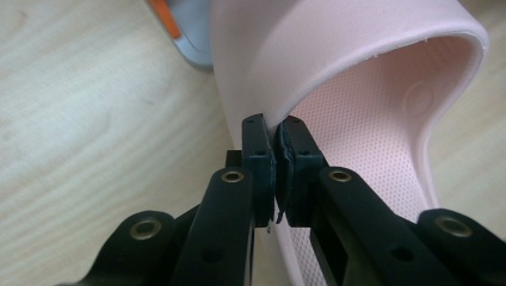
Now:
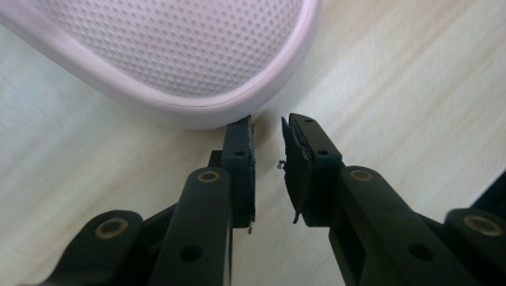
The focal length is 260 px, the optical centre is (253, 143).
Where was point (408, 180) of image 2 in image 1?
hidden
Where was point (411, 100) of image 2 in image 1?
[435, 187]
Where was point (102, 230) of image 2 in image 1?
on the gripper
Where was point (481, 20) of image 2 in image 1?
[478, 149]
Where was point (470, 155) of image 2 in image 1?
hidden
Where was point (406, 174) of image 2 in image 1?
hidden
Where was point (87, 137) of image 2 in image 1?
hidden
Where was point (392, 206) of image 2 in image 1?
on the gripper
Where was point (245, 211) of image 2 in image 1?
on the gripper
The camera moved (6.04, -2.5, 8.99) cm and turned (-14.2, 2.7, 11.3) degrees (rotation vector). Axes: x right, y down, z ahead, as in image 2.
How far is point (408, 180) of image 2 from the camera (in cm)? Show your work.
Same point in image 1: hidden, so can't triangulate
Depth by eye: about 13.2 cm
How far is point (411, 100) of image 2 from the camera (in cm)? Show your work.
Same point in image 1: (435, 187)
Lens distortion: small
Without the rotation = (435, 187) rotated by (14.2, -2.7, -11.3) degrees = (417, 88)
Disparity in y = 88 - 100 = -12 px
Pixels from centre = 88 - 143 = -55 px
Depth = (focal length * move down - pixels from centre * move ahead) / disparity = (260 * (-2.5) - (-55) * 8.99) / (-12) = (-650 - (-494.45)) / (-12) = -155.55 / (-12) = 13.0 cm
